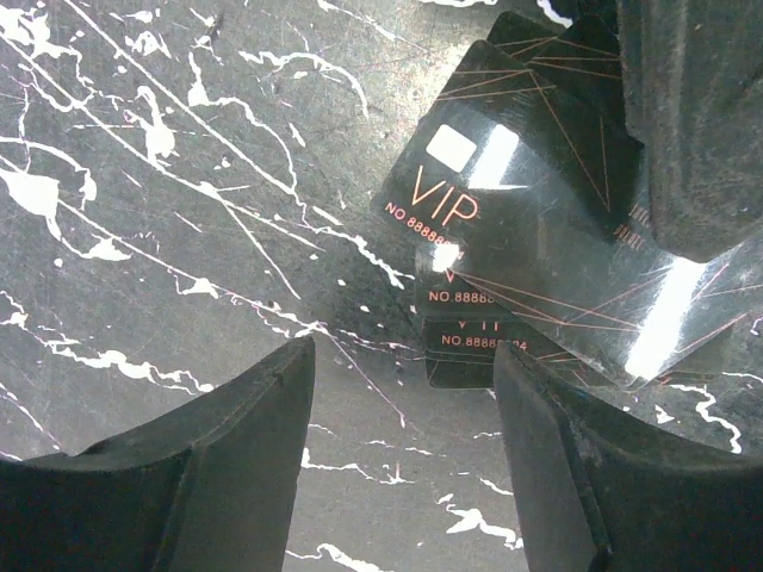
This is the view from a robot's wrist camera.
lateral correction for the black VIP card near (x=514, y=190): Right
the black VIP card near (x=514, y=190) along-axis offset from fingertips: 3.1 centimeters
